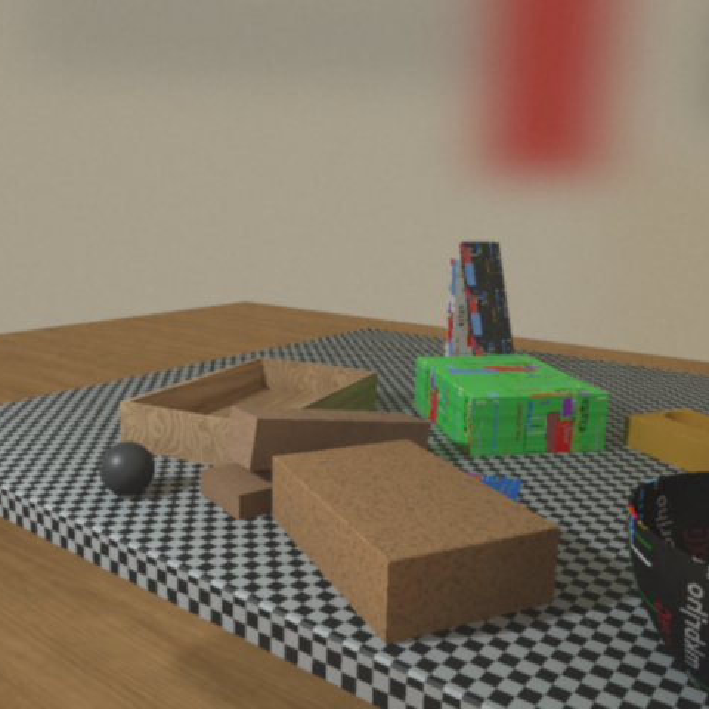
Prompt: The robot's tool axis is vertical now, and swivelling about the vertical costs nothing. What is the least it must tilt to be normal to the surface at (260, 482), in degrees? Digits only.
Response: 1

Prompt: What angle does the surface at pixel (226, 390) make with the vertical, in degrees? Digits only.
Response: 0

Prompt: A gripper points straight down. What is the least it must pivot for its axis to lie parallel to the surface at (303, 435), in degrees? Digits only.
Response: 0

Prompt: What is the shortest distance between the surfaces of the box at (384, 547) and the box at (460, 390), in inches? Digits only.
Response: 4.7

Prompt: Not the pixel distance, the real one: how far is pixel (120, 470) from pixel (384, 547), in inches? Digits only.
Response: 10.0

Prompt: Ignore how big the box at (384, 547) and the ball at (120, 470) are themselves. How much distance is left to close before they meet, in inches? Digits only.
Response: 4.1

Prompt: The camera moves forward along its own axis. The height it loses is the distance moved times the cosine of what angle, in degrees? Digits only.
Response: 78

